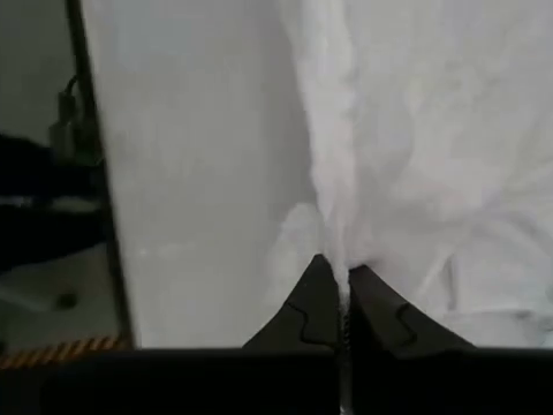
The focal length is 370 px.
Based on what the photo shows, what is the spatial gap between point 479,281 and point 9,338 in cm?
169.9

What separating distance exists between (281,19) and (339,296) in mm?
403

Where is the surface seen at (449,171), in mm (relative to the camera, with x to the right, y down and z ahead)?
(167, -35, 349)

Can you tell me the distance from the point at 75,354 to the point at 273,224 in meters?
1.335

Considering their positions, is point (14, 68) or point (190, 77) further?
point (14, 68)

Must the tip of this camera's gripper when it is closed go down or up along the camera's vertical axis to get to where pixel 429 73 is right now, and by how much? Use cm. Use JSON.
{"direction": "up", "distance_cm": 14.8}

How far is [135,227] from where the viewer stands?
459mm

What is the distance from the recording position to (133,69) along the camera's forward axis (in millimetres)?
458

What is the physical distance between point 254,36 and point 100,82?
199 millimetres

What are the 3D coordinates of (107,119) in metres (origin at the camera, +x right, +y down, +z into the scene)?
(-0.204, -0.107, 0.468)

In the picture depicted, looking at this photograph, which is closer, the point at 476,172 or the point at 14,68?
the point at 476,172

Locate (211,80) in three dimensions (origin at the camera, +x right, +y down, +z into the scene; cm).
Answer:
(-7.4, -14.6, 43.5)

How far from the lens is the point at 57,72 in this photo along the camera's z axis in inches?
54.36

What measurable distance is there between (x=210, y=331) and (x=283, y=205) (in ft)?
0.546

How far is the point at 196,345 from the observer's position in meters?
0.436

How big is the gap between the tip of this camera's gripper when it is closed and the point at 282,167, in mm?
304

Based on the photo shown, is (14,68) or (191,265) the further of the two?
(14,68)

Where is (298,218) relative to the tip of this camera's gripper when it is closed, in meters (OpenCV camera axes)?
(0.007, -0.007, 0.296)

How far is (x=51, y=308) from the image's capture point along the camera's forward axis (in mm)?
1416

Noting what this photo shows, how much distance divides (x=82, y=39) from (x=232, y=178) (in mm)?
262

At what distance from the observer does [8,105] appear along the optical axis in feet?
4.675

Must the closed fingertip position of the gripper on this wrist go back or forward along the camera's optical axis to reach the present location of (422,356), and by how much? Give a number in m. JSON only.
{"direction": "back", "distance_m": 0.055}

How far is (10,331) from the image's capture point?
4.825ft

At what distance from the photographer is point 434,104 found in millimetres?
350

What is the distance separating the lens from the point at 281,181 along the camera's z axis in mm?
405
